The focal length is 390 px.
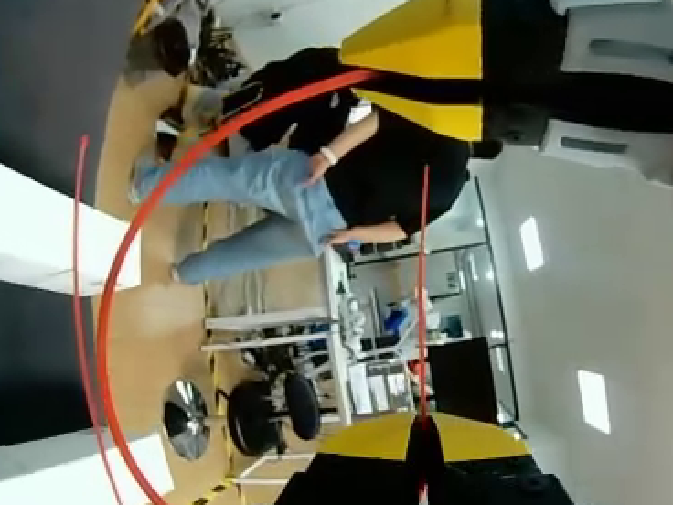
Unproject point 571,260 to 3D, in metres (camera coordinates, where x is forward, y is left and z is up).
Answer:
(3.130, -2.181, -0.083)

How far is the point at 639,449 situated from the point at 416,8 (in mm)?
3300

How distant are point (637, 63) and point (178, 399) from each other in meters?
1.891

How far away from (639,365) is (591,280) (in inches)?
36.30

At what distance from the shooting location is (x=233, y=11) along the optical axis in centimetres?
225.2

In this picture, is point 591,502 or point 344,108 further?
point 591,502

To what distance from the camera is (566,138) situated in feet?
0.358

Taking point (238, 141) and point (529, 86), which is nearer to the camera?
point (529, 86)

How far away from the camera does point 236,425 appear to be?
4.653 ft

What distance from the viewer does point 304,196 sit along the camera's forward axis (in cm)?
140.9

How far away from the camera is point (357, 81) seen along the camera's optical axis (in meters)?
0.120

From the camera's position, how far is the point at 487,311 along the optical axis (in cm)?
529.8

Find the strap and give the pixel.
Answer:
(423,280)

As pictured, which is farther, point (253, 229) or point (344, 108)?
point (253, 229)

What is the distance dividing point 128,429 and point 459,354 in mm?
1694

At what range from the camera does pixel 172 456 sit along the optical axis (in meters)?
1.429

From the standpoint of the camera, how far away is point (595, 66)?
3.03 inches

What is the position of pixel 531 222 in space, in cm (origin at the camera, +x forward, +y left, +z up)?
(411.0, -227.0, 36.0)
